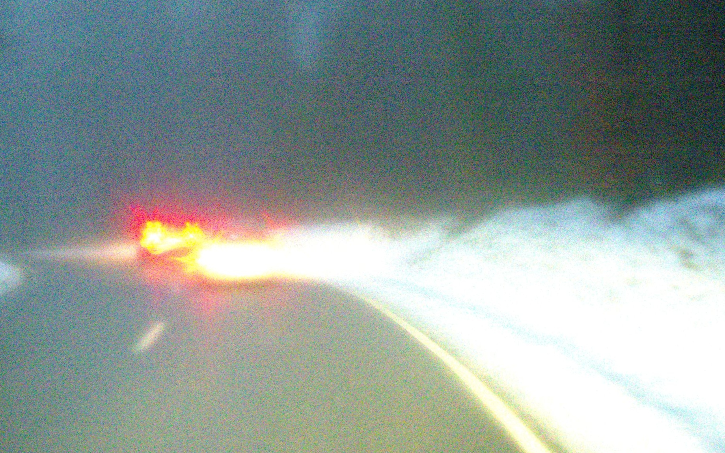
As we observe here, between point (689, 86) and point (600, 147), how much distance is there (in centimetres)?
445

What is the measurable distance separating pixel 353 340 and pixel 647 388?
5.76 meters

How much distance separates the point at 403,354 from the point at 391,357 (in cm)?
20

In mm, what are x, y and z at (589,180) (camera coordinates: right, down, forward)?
(3997, -805, 23722)

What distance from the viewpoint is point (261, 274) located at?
27.2m

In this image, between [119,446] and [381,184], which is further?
[381,184]

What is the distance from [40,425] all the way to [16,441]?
3.11ft

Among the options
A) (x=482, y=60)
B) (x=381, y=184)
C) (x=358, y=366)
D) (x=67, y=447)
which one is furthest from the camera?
(x=381, y=184)

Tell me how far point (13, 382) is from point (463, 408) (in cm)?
436

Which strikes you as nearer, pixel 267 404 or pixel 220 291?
pixel 267 404

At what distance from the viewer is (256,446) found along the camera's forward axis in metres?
8.54

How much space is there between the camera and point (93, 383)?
12.0 m

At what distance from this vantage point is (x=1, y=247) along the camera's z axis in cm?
2961

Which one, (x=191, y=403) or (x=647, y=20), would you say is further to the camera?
(x=647, y=20)

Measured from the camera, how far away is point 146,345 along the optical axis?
15.5 meters

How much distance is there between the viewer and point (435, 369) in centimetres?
1235

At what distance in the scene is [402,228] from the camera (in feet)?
148

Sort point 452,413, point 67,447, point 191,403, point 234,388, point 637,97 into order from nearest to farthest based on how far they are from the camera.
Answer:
1. point 67,447
2. point 452,413
3. point 191,403
4. point 234,388
5. point 637,97

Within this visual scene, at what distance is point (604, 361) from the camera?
13.0 m

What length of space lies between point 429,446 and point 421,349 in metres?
5.68

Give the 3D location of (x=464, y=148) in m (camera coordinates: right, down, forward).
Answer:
(2.76, -2.11, 36.64)

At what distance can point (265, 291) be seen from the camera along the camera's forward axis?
27.2 m

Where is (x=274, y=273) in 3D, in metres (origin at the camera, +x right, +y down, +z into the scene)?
(-1.77, 0.94, 27.28)
